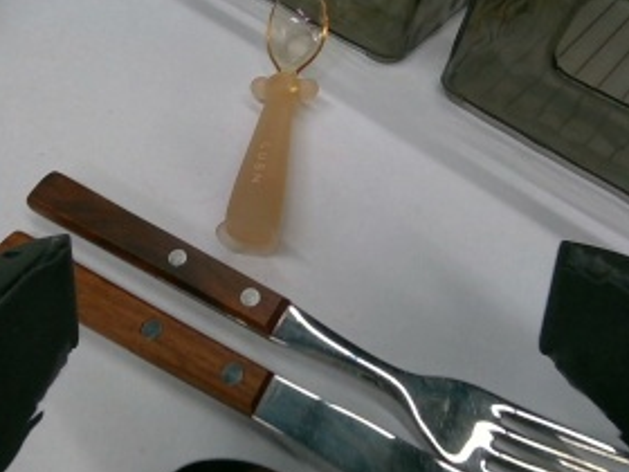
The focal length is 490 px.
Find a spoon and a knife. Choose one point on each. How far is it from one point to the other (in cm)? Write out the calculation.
Spoon: at (295, 34), depth: about 22.6 cm
Knife: at (376, 457), depth: about 12.4 cm
Difference in the image plane: about 14.6 cm
Depth difference = 22.6 - 12.4 = 10.2 cm
Total distance = sqrt(difference in the image plane^2 + depth difference^2) = sqrt(14.6^2 + 10.2^2) = 17.8 cm
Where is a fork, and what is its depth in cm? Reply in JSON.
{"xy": [495, 439], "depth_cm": 12.8}
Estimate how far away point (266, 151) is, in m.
0.17
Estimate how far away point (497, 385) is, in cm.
13.8
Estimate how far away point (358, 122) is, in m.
0.20
